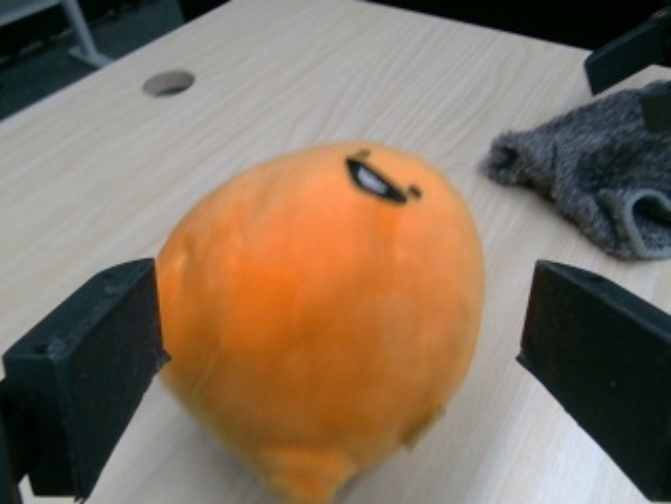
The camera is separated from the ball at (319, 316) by 13.7 centimetres.
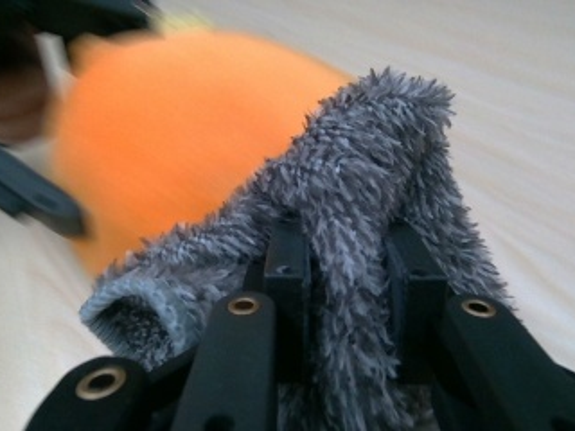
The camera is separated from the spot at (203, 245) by 9.2 centimetres.
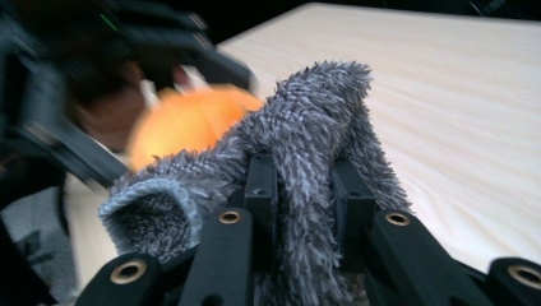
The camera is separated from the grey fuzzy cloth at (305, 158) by 8.4 centimetres.
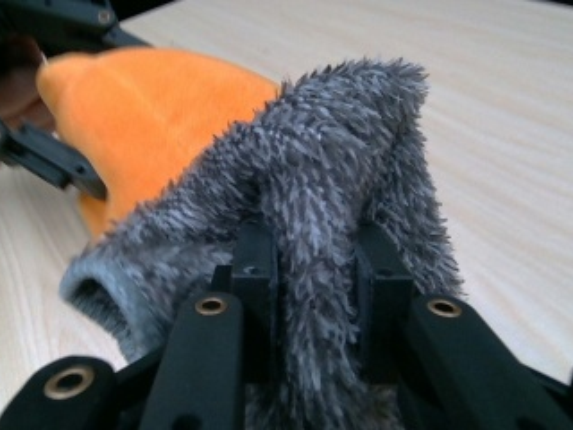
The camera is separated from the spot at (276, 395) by 7.7 centimetres.
